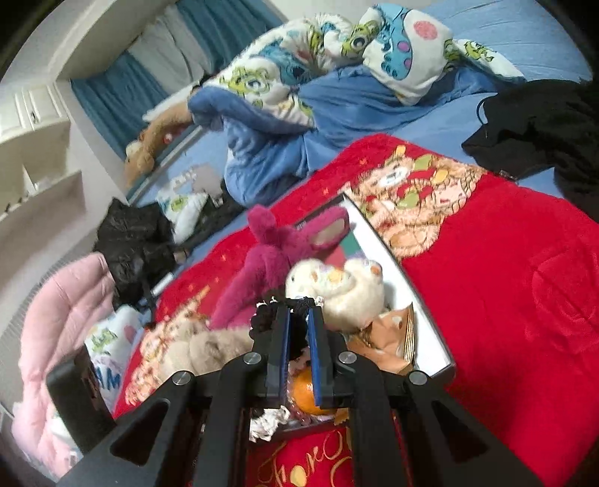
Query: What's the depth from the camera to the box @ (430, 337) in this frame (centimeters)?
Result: 14.0 centimeters.
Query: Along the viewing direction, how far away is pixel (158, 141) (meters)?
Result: 1.060 meters.
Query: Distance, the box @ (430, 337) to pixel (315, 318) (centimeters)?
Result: 9.8 centimeters.
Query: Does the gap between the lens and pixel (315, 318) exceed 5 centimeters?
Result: Yep.
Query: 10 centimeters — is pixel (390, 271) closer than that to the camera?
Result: Nope.
